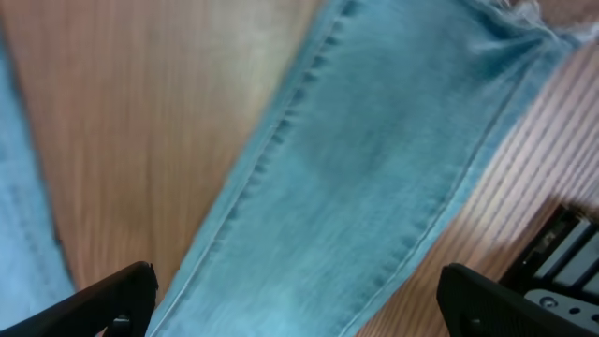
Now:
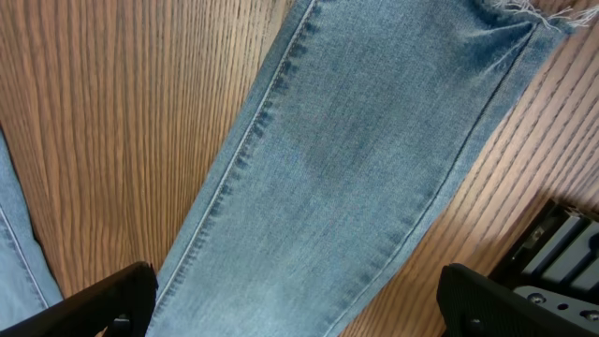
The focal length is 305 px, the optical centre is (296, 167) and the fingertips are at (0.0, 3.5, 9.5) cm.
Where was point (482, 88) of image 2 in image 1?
[494, 97]
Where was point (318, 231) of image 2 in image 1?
[333, 236]
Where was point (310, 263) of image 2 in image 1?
[324, 267]
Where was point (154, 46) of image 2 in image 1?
[179, 57]
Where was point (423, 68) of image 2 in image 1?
[437, 79]
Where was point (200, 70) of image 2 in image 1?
[222, 80]
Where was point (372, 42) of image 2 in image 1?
[387, 54]
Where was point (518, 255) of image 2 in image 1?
[529, 259]
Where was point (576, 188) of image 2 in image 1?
[585, 194]
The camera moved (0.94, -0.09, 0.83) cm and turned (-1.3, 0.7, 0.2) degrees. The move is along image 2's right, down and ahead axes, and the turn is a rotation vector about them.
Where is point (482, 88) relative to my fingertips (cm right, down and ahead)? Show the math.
Match in image 1: (494, 97)
Lens distortion: small
With the camera's turn undone = (494, 97) rotated by (1.3, -0.7, -0.2) degrees = (490, 90)
Disparity in x = 490 - 482 = 8 px, too small to triangulate
Depth ≈ 17.2 cm
Right of the camera = (x - centre x) · depth / focal length = (482 - 296) · 17.2 / 305 = 10.5 cm
Down from the camera = (y - centre y) · depth / focal length = (88 - 167) · 17.2 / 305 = -4.5 cm
Offset = (right, down, depth) - fingertips = (10.5, -4.5, 17.2) - (0.0, 3.5, 9.5) = (10.5, -8.0, 7.7) cm
Would closing now pinch that exact spot? no
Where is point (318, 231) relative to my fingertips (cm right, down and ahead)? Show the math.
Match in image 1: (333, 236)
Lens distortion: small
With the camera's turn undone = (333, 236) rotated by (1.3, -0.7, -0.2) degrees = (329, 229)
Disparity in x = 329 - 318 = 11 px
Pixels from centre = 329 - 296 = 33 px
Depth = (focal length · move right - pixels from centre · move ahead) / disparity = (305 · 0.94 - 33 · 0.83) / 11 = (286.7 - 27.39) / 11 = 259.31 / 11 = 23.6 cm
Right of the camera = (x - centre x) · depth / focal length = (318 - 296) · 23.6 / 305 = 1.7 cm
Down from the camera = (y - centre y) · depth / focal length = (231 - 167) · 23.6 / 305 = 5.0 cm
Offset = (right, down, depth) - fingertips = (1.7, 5.0, 23.6) - (0.0, 3.5, 9.5) = (1.7, 1.5, 14.1) cm
Would closing now pinch that exact spot? no
